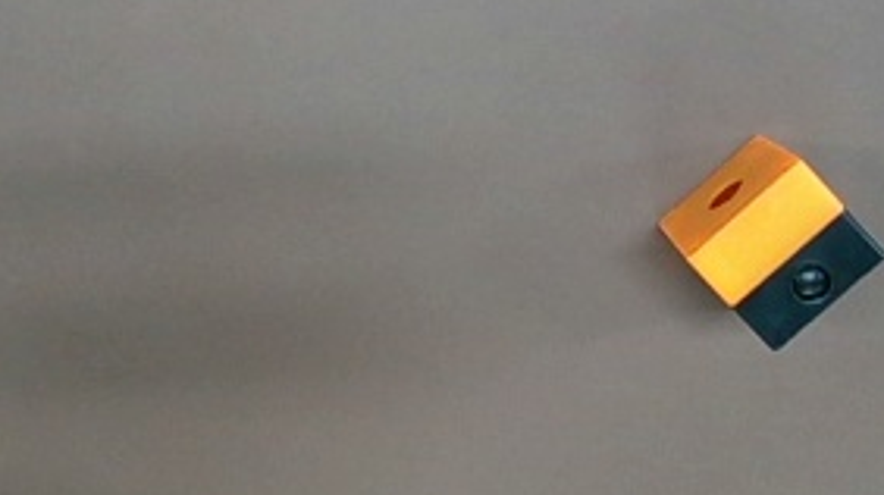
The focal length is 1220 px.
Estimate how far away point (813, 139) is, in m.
0.64
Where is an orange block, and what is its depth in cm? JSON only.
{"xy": [763, 205], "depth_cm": 57.4}
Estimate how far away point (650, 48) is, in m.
0.63
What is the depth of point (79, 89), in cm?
64.0
